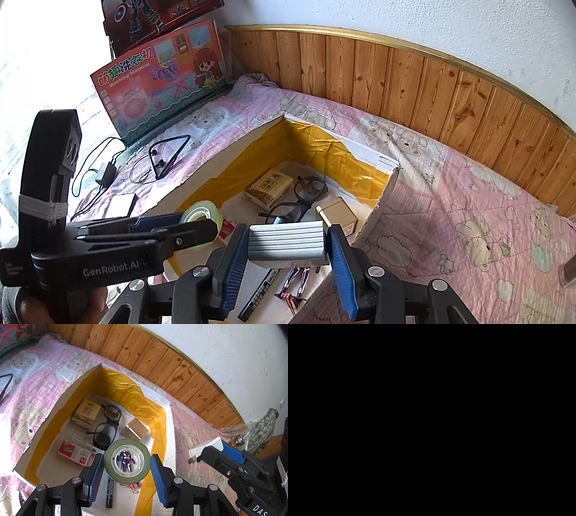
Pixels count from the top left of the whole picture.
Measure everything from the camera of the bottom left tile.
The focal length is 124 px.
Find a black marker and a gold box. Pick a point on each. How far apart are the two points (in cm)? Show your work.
Black marker: pixel (109, 490), depth ~ 23.2 cm
Gold box: pixel (134, 429), depth ~ 31.1 cm
Difference in the image plane ~ 13.8 cm
Depth difference = 31.1 - 23.2 = 7.9 cm
Straight-line distance = sqrt(difference in the image plane**2 + depth difference**2) = sqrt(13.8**2 + 7.9**2) = 15.9 cm
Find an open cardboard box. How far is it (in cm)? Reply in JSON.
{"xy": [169, 422], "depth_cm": 28.9}
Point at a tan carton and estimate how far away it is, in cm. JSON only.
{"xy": [86, 412], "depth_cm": 29.5}
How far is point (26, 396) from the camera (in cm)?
25.6
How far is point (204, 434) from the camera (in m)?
0.60
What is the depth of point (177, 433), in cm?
46.2
